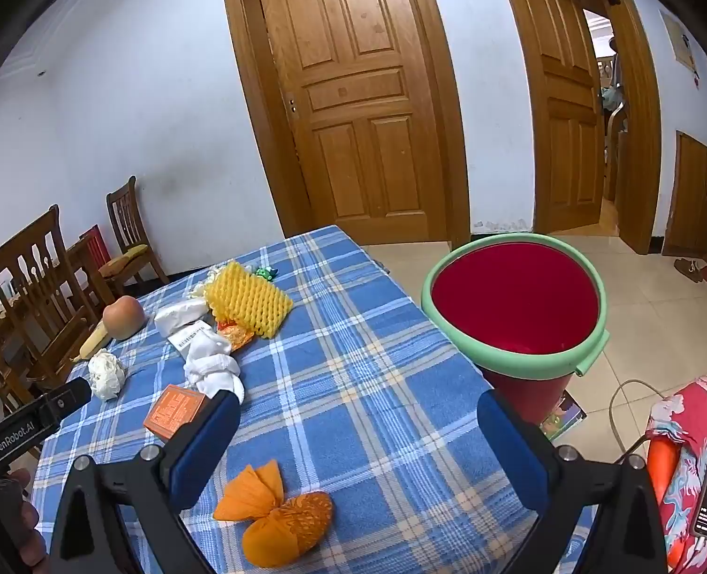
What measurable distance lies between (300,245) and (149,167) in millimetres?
1658

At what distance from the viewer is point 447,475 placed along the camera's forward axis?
139mm

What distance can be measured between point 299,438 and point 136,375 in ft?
0.818

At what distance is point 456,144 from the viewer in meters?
1.136

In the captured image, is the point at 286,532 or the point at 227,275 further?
the point at 227,275

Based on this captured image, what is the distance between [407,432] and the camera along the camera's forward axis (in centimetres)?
17.2

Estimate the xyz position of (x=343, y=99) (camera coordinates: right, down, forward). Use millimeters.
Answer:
(-58, -1009, 1305)

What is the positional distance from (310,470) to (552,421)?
45.1cm

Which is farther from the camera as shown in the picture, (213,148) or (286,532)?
(213,148)

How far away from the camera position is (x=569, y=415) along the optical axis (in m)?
0.371

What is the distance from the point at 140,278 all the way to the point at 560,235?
9.760 feet

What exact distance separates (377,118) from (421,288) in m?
0.916

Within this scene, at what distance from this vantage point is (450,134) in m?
1.118

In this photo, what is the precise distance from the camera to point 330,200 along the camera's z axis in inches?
64.94

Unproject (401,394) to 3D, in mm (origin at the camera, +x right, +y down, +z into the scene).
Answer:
(36, 79, 201)

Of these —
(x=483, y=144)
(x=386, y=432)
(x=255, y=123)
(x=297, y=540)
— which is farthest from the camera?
(x=255, y=123)

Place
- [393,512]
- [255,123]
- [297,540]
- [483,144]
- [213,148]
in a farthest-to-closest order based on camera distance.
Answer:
1. [213,148]
2. [255,123]
3. [483,144]
4. [393,512]
5. [297,540]

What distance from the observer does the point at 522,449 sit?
0.212ft

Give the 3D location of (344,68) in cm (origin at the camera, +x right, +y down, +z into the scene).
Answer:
(-5.1, -116.1, 120.2)

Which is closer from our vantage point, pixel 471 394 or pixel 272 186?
pixel 471 394

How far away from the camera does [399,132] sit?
135.3 centimetres

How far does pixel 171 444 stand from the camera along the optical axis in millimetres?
62

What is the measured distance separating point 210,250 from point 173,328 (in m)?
1.587
